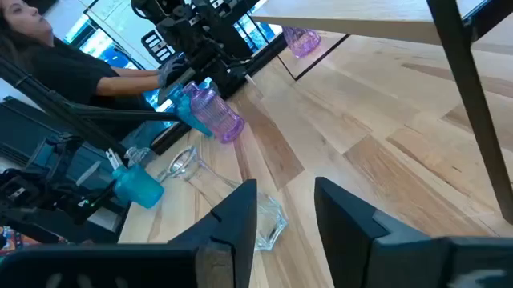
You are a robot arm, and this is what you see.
the black frame rail at pixel (460, 31) left-right offset: right 6.1 centimetres
the black frame rail at pixel (460, 31) offset above or below gripper aim (wrist camera): up 6.1 centimetres
